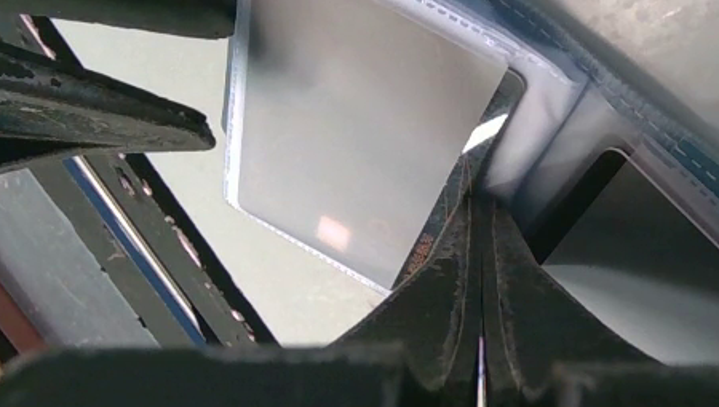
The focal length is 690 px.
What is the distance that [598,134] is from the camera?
0.110 meters

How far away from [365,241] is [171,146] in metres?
0.049

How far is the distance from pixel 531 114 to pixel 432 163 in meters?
0.028

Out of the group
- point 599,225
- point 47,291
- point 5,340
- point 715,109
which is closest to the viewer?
point 715,109

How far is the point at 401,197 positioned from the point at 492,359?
7.8 centimetres

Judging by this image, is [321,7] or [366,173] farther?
[366,173]

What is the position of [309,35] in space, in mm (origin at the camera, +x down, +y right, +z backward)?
(-32, -9, -134)

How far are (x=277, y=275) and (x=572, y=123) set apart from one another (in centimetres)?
16.3

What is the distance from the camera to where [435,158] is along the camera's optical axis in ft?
0.447

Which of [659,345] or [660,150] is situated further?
[659,345]

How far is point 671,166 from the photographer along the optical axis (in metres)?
0.104

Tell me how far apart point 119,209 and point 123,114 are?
20.9cm

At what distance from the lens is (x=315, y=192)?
0.166 metres

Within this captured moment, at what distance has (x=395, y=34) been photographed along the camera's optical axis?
0.399 ft

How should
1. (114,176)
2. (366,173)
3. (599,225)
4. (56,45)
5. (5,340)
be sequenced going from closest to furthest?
1. (599,225)
2. (366,173)
3. (56,45)
4. (114,176)
5. (5,340)

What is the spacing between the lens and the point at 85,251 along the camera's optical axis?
15.96 inches

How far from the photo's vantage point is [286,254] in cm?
24.2

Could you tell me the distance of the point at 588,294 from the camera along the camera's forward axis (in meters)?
0.131

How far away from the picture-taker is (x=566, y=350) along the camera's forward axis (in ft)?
0.244

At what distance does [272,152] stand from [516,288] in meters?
0.085

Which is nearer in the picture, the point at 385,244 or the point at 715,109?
the point at 715,109

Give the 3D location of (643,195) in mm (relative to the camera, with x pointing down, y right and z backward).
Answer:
(-1, 47, -109)

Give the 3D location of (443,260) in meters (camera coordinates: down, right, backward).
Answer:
(0.009, 0.013, -0.108)
